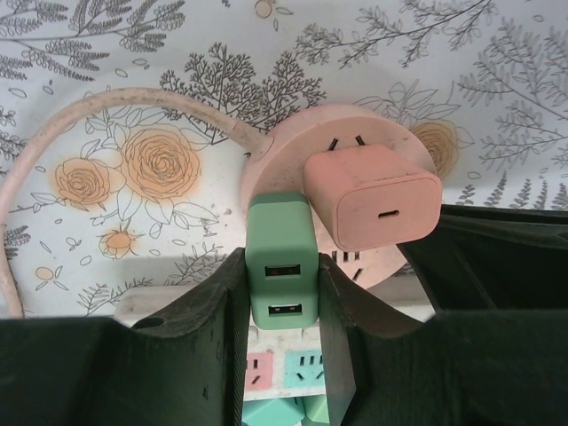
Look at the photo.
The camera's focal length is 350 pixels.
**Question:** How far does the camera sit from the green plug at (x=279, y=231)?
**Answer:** about 0.129 m

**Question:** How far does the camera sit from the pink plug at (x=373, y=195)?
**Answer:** about 0.122 m

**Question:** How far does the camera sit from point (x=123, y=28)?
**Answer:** about 0.154 m

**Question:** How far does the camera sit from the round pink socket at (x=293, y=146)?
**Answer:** about 0.153 m

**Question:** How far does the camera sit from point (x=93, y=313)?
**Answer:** about 0.219 m

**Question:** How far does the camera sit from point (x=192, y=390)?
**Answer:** about 0.066 m

